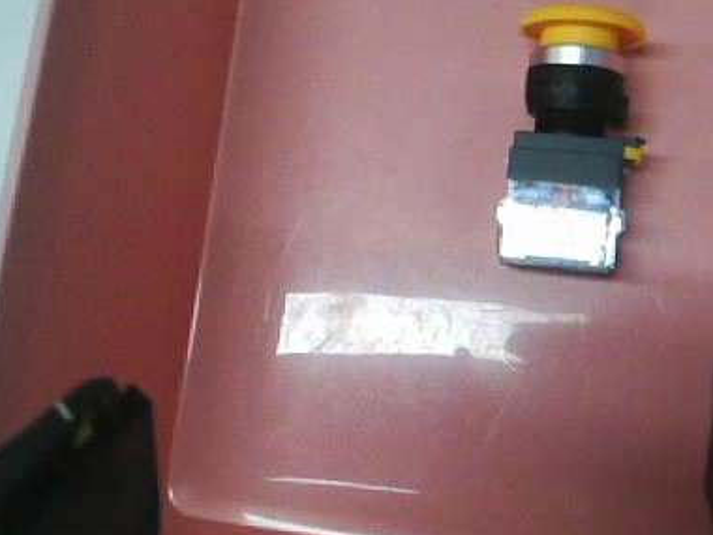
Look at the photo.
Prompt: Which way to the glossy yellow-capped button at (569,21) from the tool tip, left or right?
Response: For the glossy yellow-capped button at (569,21), it's right.

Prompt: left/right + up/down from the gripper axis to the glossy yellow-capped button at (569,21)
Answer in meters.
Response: It's 0.044 m right and 0.021 m up.

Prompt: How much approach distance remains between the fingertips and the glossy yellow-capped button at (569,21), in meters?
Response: Around 0.175 m forward.

